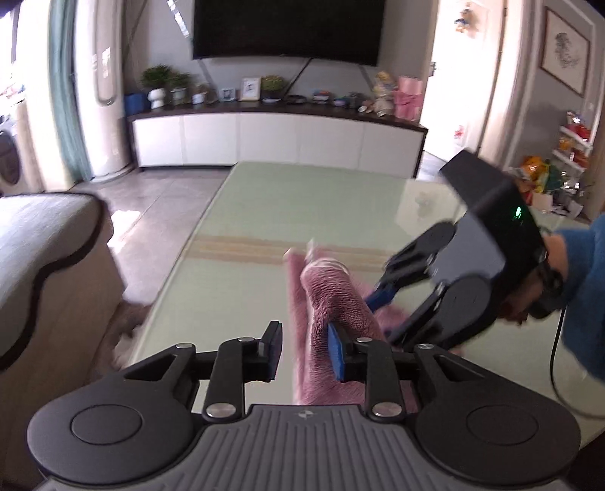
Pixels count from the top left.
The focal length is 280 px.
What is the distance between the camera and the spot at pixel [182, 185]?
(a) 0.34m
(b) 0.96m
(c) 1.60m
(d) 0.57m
c
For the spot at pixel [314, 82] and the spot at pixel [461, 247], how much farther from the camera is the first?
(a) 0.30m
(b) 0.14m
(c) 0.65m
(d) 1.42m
d
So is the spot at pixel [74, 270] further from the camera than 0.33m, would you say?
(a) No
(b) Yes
b
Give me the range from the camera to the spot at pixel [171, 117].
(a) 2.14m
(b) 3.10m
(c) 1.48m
c
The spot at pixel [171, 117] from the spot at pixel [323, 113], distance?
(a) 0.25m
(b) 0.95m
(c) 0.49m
b
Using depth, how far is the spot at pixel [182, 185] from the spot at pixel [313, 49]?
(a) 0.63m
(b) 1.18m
b
